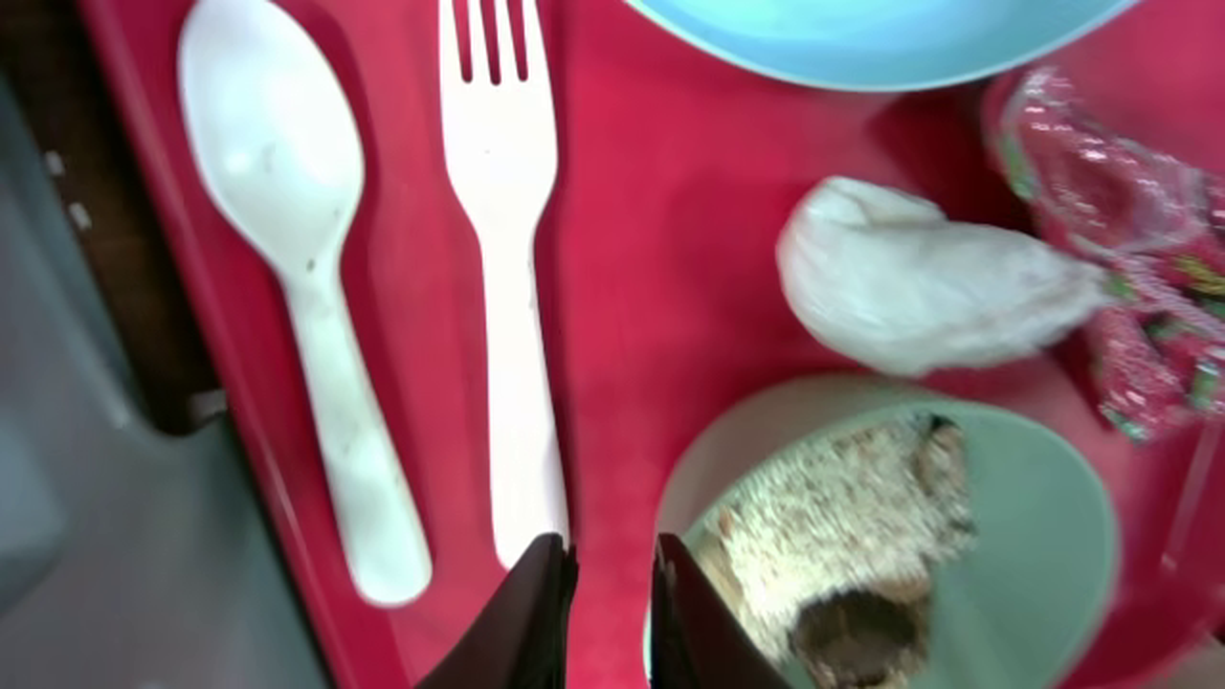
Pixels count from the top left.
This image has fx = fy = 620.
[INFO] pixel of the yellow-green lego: no yellow-green lego visible
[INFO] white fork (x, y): x=510, y=249
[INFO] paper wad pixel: x=919, y=278
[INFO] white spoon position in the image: x=307, y=288
